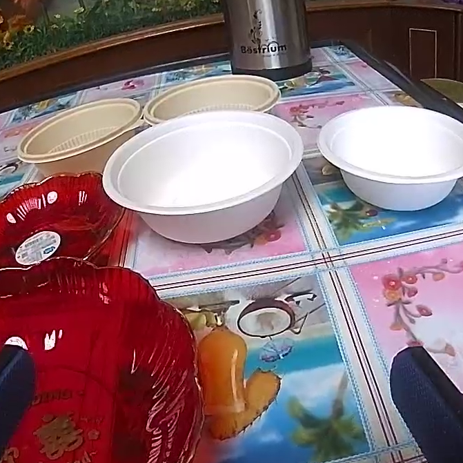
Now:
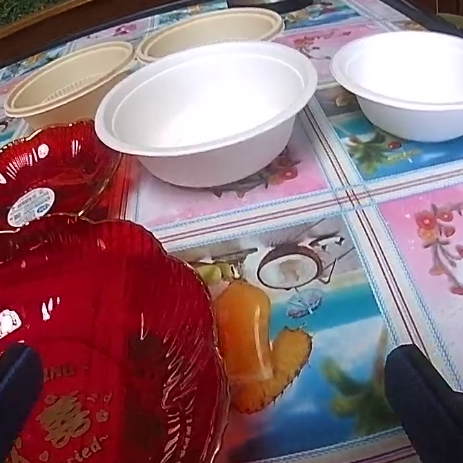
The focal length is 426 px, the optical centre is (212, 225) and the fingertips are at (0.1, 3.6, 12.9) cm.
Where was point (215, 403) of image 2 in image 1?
[191, 421]
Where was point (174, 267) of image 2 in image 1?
[165, 311]
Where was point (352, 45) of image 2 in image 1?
[340, 119]
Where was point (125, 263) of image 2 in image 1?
[123, 306]
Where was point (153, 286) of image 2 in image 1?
[145, 326]
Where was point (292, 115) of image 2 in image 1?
[279, 183]
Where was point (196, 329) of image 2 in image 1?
[181, 365]
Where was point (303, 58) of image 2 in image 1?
[294, 129]
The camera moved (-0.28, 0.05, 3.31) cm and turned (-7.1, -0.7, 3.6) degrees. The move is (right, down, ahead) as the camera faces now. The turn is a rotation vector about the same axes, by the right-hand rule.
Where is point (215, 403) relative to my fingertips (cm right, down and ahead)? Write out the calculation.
In image 1: (191, 421)
Lens distortion: too large to triangulate
Depth ≈ 12.6 cm
Right of the camera ≈ 0.1 cm
Down from the camera ≈ 5.6 cm
Offset = (right, down, depth) − fingertips = (0.1, 5.6, 12.6) − (0.1, 3.6, 12.9) = (0.0, 2.0, -0.3) cm
Would closing now pinch that exact spot? no
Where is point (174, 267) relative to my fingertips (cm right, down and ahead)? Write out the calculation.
In image 1: (165, 311)
Lens distortion: small
Corrected for the turn = (165, 311) rotated by (7.1, 0.7, -3.6) degrees = (175, 260)
Parallax in y = 260 − 267 = -7 px, too small to triangulate
Depth ≈ 17.6 cm
Right of the camera = (x − centre x) × depth ÷ focal length = (174 − 212) × 17.6 ÷ 426 = -1.6 cm
Down from the camera = (y − centre y) × depth ÷ focal length = (267 − 225) × 17.6 ÷ 426 = 1.7 cm
Offset = (right, down, depth) − fingertips = (-1.6, 1.7, 17.6) − (0.1, 3.6, 12.9) = (-1.7, -1.9, 4.7) cm
Would closing now pinch that exact spot? no
